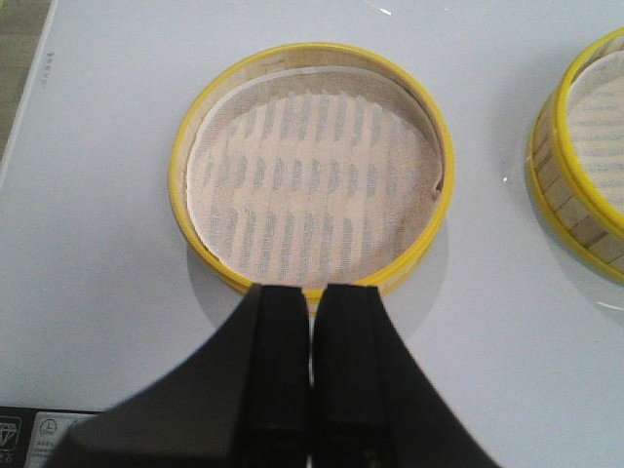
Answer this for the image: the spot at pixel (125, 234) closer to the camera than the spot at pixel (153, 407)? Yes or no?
No.
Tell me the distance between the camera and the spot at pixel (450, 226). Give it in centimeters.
40.9 centimeters.
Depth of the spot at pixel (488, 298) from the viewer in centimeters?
38.2 centimeters.
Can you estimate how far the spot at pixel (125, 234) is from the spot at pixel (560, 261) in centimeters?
36.8 centimeters.
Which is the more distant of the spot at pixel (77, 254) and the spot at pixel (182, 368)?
The spot at pixel (77, 254).
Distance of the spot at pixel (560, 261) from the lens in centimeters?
38.9 centimeters.
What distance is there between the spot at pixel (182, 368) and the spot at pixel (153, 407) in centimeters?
1.0 centimeters.
